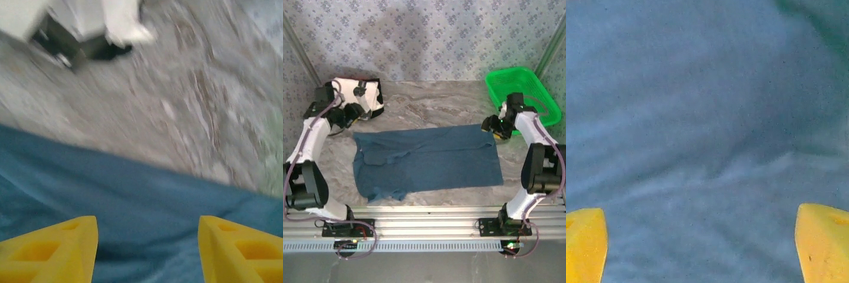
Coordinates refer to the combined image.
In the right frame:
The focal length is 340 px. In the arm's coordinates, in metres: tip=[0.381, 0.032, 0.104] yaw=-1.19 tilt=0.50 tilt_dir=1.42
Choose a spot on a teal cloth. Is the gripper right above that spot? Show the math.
Teal cloth: at (679, 78)
Where the gripper would land: (773, 132)
Offset right in the picture ≈ -0.053 m
Offset up in the picture ≈ 0.026 m
Picture right, in the arm's axes = (cos(yaw), sin(yaw)) = (cos(-1.19), sin(-1.19)) = (0.372, -0.928)
Picture up, in the arm's axes = (-sin(yaw), cos(yaw)) = (0.928, 0.372)
Move = offset right · picture right + offset up · picture up = -0.053 · (0.372, -0.928) + 0.026 · (0.928, 0.372) = (0.004, 0.059) m
New position = tip + move = (0.381, 0.032) + (0.004, 0.059) = (0.385, 0.091) m
Length of the move = √(0.004² + 0.059²) = 0.059 m
Lined up (within 0.02 m)? 0.059 ≥ 0.02, so no
